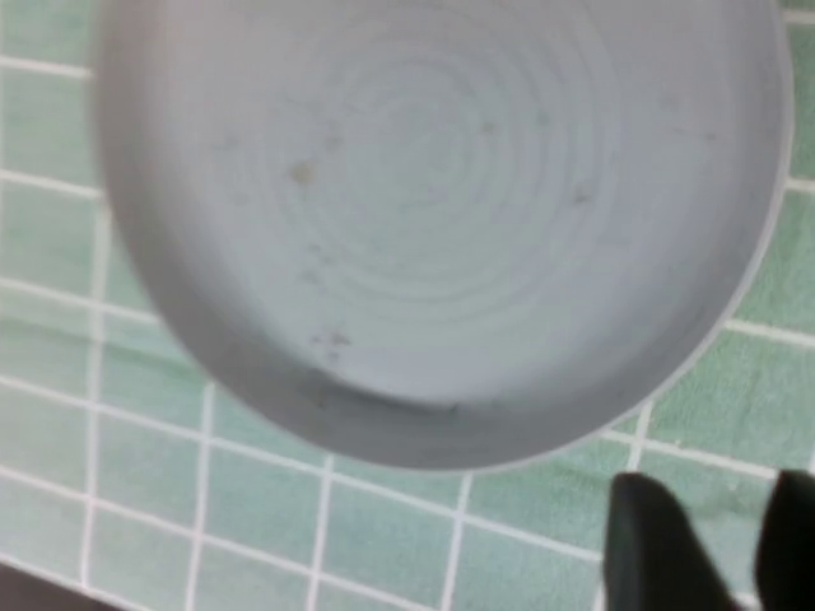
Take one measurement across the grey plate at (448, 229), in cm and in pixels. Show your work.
True size ≈ 18.6 cm
Edge pixels: (124, 234), (769, 234)
Size in the image = 769 − 124 = 645 px
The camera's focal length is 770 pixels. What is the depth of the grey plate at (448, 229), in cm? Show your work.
Distance = focal length × true size ÷ size in the image = 770 × 18.6 ÷ 645 = 22.2 cm
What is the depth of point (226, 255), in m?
0.25
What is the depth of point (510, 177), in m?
0.21
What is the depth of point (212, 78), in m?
0.24
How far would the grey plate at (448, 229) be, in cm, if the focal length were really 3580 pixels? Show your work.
Distance = focal length × true size ÷ size in the image = 3580 × 18.6 ÷ 645 = 103.2 cm
